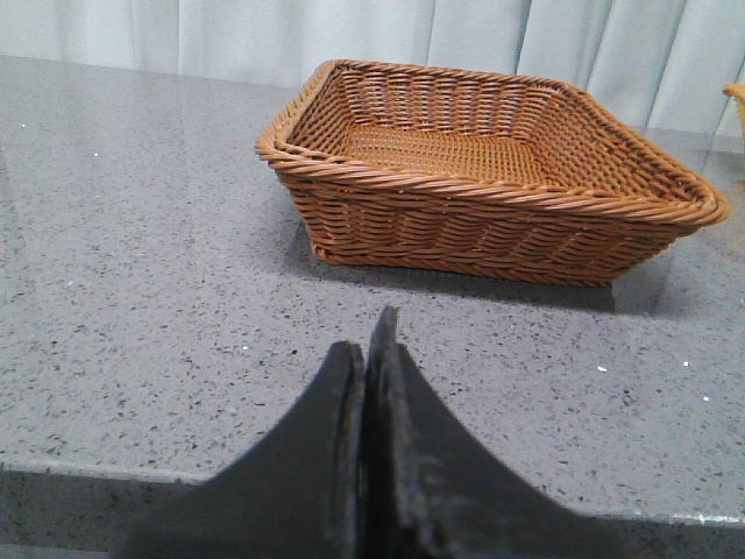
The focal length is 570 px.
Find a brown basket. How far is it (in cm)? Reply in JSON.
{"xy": [489, 192], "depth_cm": 26.3}
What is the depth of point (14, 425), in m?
0.194
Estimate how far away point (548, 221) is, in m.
0.274
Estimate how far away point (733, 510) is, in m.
0.192
